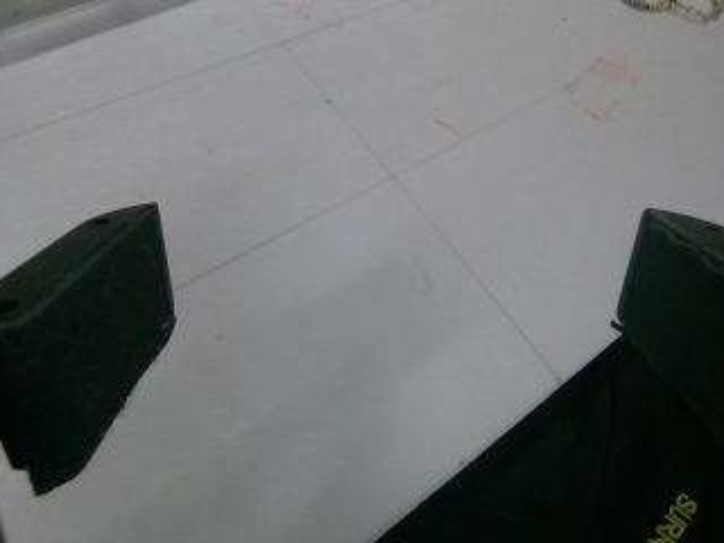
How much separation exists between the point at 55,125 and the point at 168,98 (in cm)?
4.6

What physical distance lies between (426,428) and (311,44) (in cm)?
18.8

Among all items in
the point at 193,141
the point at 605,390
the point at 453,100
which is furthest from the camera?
the point at 453,100

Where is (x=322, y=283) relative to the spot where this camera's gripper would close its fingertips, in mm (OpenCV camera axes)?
(-20, 9, 77)

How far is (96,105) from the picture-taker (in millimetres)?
206

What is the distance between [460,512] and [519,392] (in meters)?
0.047

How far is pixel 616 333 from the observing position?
0.196m

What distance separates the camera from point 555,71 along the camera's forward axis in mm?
258

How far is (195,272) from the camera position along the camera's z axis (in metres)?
0.179

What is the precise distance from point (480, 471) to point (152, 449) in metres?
0.106

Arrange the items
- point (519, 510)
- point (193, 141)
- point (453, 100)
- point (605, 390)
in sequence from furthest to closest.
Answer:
point (453, 100) > point (193, 141) > point (605, 390) > point (519, 510)

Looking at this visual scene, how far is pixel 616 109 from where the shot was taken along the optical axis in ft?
0.828

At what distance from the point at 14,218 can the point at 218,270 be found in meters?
0.076

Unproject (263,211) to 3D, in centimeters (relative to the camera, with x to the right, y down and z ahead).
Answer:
(-3.9, -2.4, 19.5)

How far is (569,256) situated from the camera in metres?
0.208

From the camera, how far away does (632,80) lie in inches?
10.42

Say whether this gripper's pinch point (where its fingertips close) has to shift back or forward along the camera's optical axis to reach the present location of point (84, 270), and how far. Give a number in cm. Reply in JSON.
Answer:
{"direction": "back", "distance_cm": 4.0}

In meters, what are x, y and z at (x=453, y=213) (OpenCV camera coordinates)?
(0.039, -0.024, 0.208)

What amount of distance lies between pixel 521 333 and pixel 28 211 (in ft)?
0.624

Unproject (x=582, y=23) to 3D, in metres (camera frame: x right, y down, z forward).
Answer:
(0.126, -0.142, 0.279)

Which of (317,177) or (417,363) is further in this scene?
(317,177)

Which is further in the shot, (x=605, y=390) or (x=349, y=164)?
(x=349, y=164)

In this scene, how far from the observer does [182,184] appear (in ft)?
0.640

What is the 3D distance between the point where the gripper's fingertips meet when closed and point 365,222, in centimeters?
9.3

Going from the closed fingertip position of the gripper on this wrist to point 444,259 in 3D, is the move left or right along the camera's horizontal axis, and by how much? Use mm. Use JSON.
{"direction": "right", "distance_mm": 28}

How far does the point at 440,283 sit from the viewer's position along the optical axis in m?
0.193

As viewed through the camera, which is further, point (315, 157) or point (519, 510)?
point (315, 157)
